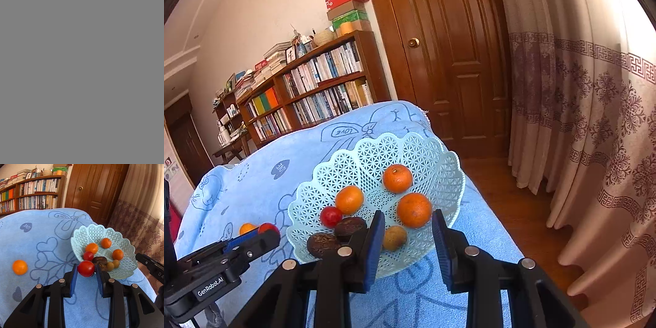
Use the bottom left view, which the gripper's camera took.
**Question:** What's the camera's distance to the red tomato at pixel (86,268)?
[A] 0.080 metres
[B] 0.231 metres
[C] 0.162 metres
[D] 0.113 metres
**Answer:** [D] 0.113 metres

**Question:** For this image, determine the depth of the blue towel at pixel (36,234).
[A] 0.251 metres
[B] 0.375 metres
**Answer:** [A] 0.251 metres

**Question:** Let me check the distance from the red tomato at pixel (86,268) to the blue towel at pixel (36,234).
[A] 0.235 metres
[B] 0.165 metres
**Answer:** [A] 0.235 metres

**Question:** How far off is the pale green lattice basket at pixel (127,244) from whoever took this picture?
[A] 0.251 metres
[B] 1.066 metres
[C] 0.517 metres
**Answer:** [A] 0.251 metres

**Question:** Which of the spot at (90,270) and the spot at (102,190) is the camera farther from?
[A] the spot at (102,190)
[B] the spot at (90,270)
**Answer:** [A] the spot at (102,190)

